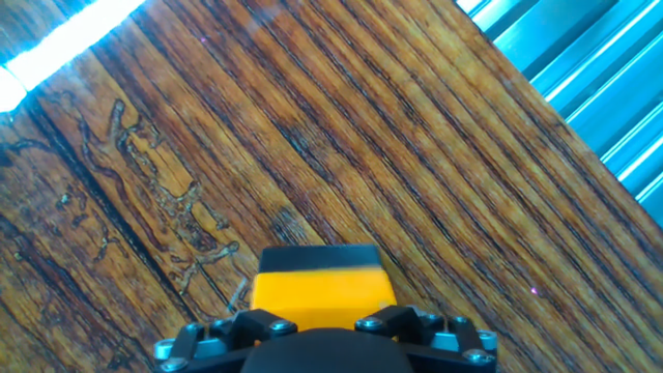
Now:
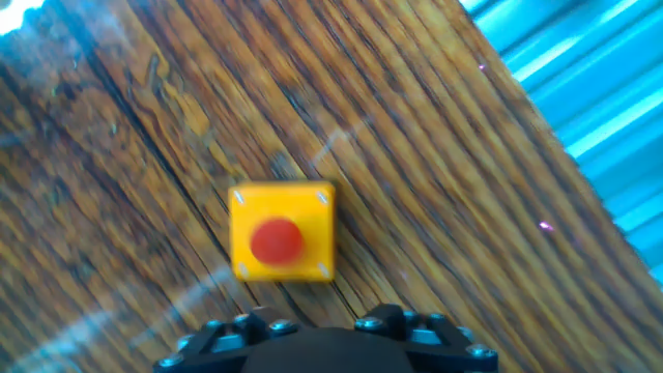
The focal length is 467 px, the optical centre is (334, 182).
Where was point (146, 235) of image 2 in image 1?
[108, 341]
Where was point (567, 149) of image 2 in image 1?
[615, 175]
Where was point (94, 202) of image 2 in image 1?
[33, 300]
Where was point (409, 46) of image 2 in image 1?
[424, 71]
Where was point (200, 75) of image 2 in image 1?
[177, 120]
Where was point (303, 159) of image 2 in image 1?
[313, 213]
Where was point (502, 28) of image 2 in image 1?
[525, 46]
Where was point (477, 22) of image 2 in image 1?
[493, 42]
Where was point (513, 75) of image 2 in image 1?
[541, 95]
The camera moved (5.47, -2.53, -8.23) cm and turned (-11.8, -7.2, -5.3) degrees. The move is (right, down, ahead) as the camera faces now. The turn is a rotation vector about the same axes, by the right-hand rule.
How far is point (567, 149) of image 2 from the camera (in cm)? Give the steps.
Match in image 1: (615, 175)
Lens distortion: small
With the camera's turn undone = (615, 175) rotated by (11.8, 7.2, 5.3) degrees = (713, 104)
Disparity in x = 713 - 567 = 146 px
Pixels from centre = 713 - 334 = 379 px
Depth = (focal length * move right - pixels from centre * move ahead) / disparity = (467 * 5.47 - 379 * (-8.23)) / 146 = (2554.49 - (-3119.17)) / 146 = 5673.66 / 146 = 38.9 cm
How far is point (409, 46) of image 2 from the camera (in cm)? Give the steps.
Match in image 1: (424, 71)
Lens distortion: small
With the camera's turn undone = (424, 71) rotated by (11.8, 7.2, 5.3) degrees = (512, -31)
Disparity in x = 512 - 409 = 103 px
Pixels from centre = 512 - 334 = 178 px
Depth = (focal length * move right - pixels from centre * move ahead) / disparity = (467 * 5.47 - 178 * (-8.23)) / 103 = (2554.49 - (-1464.94)) / 103 = 4019.43 / 103 = 39.0 cm
